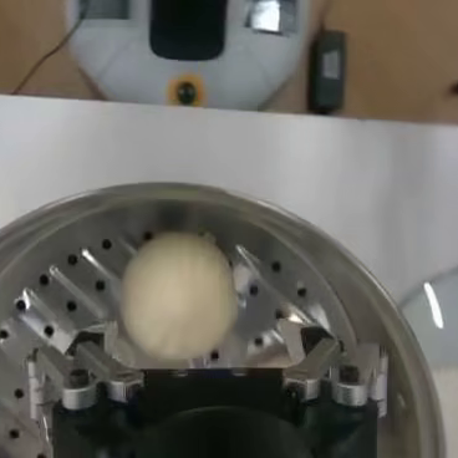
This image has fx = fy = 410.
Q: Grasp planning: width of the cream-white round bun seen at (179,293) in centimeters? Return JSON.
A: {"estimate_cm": 6.7}
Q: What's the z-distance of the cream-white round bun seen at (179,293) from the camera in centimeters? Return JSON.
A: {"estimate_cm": 22.9}
